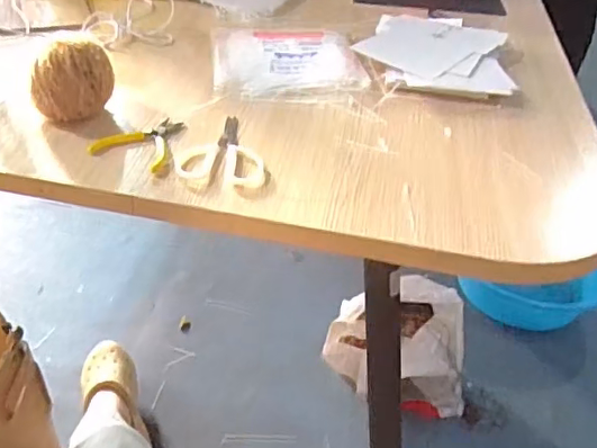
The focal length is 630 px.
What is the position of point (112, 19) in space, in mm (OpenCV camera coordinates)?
(-283, -312, 935)

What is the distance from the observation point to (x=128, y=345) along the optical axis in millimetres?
1394

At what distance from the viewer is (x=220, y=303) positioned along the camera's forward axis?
1492 mm

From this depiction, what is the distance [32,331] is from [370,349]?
0.80 metres

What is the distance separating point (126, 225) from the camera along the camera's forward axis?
1.76 meters

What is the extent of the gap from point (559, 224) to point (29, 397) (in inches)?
26.81

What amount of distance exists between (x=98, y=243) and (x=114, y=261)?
10.7cm

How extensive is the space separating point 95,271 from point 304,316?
555 millimetres

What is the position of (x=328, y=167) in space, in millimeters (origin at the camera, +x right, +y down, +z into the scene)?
(32, -62, 701)

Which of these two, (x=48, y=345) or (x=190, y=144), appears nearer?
(x=190, y=144)

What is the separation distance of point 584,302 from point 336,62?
1.04 m

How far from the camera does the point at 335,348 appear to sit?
1304mm

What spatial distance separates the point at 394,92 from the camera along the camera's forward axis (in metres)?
0.84

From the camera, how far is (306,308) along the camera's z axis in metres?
1.52

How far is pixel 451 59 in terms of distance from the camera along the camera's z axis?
89.7cm

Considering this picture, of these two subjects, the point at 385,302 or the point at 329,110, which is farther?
the point at 385,302

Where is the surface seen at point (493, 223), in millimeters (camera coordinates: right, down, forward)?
(187, -1, 642)

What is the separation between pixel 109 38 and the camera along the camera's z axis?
2.998 ft

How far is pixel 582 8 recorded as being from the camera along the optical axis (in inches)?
83.53

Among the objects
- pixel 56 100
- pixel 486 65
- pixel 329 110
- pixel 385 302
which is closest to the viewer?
pixel 56 100

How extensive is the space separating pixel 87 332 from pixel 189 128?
2.795 feet

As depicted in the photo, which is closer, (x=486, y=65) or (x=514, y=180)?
(x=514, y=180)

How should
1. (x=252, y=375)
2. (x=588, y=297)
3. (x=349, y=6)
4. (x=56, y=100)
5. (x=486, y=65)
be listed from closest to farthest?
1. (x=56, y=100)
2. (x=486, y=65)
3. (x=349, y=6)
4. (x=252, y=375)
5. (x=588, y=297)
